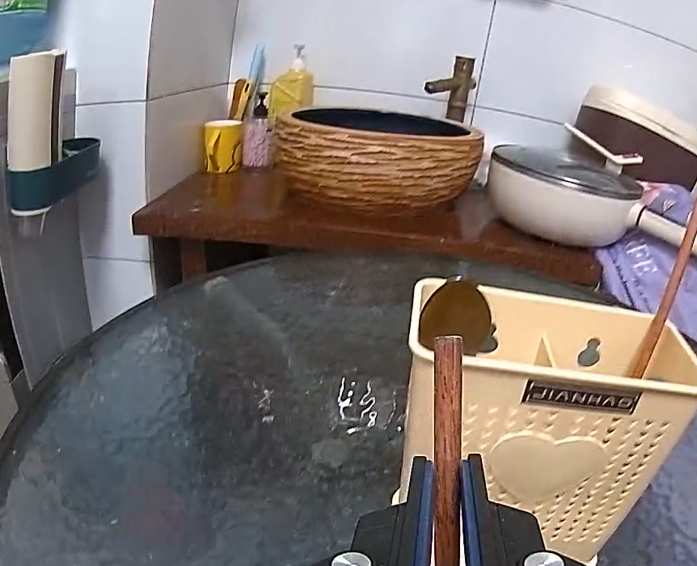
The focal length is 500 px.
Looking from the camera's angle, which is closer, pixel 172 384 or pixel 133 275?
pixel 172 384

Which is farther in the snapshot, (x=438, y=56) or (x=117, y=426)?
(x=438, y=56)

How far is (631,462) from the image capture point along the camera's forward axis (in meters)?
0.20

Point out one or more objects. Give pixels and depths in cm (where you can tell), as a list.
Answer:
- white pan (568,195): 71.1 cm
- dark spoon (454,302): 23.5 cm
- cream plastic utensil holder (579,420): 19.1 cm
- brown chopstick (680,259): 22.6 cm
- wooden chopstick (448,445): 10.7 cm
- round glass table (192,411)

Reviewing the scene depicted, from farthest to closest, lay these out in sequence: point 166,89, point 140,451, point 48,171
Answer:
point 166,89 → point 48,171 → point 140,451

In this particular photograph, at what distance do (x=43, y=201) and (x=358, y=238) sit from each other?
496 mm

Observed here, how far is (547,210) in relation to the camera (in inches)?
29.17

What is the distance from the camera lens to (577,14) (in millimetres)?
957

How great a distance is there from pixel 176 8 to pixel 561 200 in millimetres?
758

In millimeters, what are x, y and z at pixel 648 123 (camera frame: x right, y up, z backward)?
(583, 345, -834)

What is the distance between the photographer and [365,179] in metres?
0.76

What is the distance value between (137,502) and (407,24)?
107.2 cm

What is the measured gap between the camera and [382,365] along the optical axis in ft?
1.47

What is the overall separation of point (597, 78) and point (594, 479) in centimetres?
110.5

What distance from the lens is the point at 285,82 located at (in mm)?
1041

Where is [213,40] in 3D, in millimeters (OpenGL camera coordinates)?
(-316, 528, -970)

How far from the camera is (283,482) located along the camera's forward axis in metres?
0.32

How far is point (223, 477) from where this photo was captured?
1.037ft
